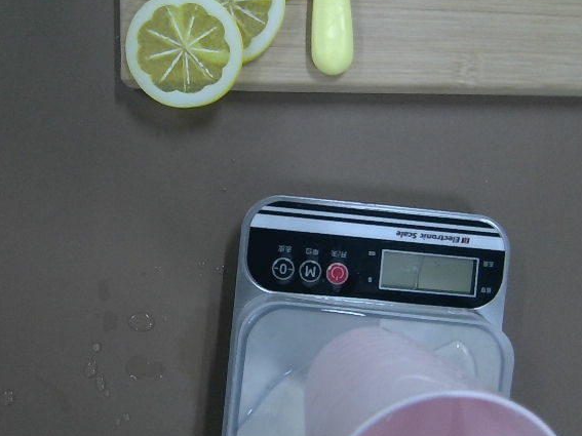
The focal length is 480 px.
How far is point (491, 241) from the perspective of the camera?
264 mm

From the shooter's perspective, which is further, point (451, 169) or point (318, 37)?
point (451, 169)

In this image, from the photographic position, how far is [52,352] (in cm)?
26.0

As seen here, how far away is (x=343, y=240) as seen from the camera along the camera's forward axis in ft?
0.833

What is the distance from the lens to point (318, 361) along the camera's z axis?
208mm

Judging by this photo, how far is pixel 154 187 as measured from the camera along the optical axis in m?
0.263

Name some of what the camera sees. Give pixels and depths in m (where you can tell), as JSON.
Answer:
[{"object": "cup", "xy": [411, 406]}, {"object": "scale", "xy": [376, 268], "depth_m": 0.257}]

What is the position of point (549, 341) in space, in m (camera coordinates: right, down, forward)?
(0.156, 0.075, 0.293)

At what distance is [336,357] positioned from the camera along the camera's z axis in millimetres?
198

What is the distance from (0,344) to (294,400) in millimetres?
163

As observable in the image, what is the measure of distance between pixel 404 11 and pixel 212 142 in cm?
12.6

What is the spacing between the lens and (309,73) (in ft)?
0.832

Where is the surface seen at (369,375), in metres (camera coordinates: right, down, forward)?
(0.027, 0.056, 0.169)

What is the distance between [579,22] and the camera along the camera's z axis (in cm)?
27.1

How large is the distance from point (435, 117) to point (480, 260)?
85mm

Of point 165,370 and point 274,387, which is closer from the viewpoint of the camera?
point 274,387

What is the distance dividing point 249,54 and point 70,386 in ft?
0.673

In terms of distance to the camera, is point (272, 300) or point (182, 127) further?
point (182, 127)
